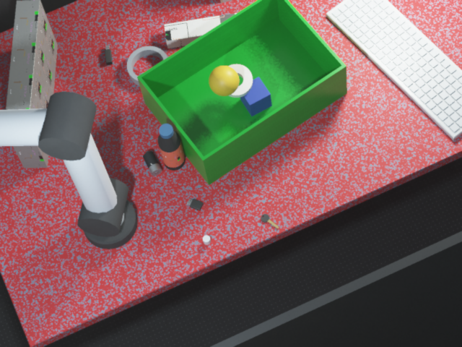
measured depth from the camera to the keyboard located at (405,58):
305cm
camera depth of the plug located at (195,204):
294cm
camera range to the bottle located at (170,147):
290cm
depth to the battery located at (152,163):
298cm
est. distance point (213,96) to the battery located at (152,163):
22cm
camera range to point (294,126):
301cm
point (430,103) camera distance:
299cm
